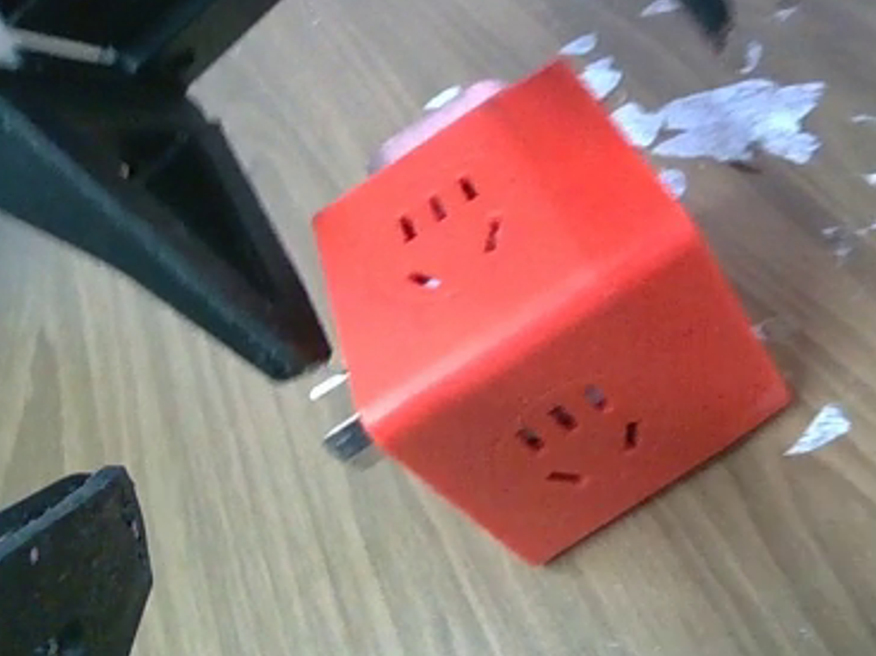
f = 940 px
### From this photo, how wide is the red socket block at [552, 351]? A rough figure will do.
0.06 m

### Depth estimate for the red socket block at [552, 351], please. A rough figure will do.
0.14 m

